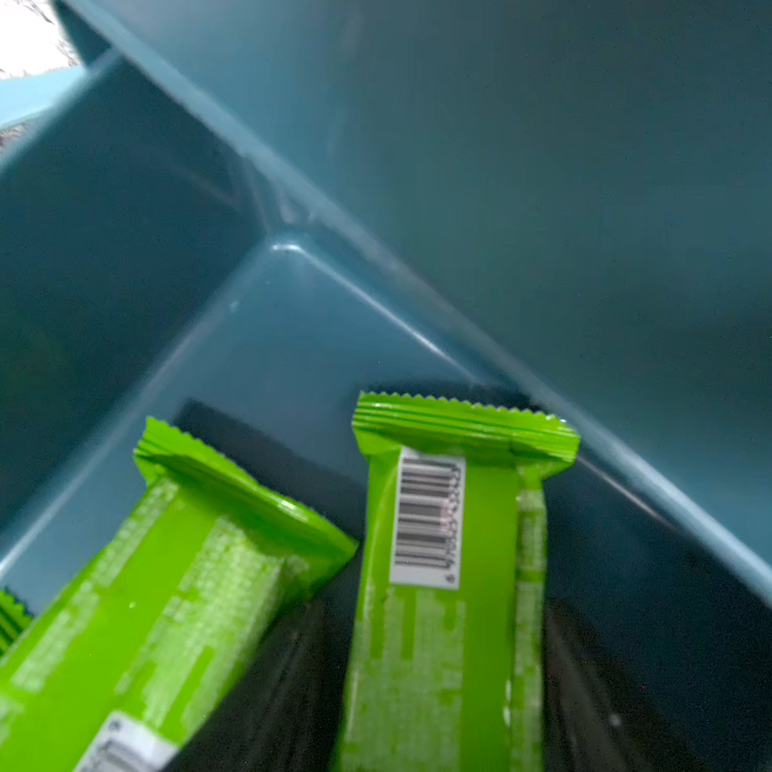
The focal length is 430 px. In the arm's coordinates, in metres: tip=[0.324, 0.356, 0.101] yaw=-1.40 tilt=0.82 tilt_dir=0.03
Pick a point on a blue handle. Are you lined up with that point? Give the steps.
Blue handle: at (12, 100)
Spot straight below the gripper: (423, 630)
Error right in the picture ~ -0.172 m
Error up in the picture ~ 0.182 m
Picture right, in the arm's axes = (cos(yaw), sin(yaw)) = (cos(-1.40), sin(-1.40)) = (0.170, -0.985)
Picture up, in the arm's axes = (-sin(yaw), cos(yaw)) = (0.985, 0.170)
Move = error right * picture right + error up * picture up = -0.172 * (0.170, -0.985) + 0.182 * (0.985, 0.170) = (0.150, 0.200) m
Goal = tip + move = (0.324, 0.356) + (0.150, 0.200) = (0.474, 0.556) m
Length of the move = sqrt(0.150**2 + 0.200**2) = 0.250 m
Lined up (within 0.02 m)? 0.250 >= 0.02, so no
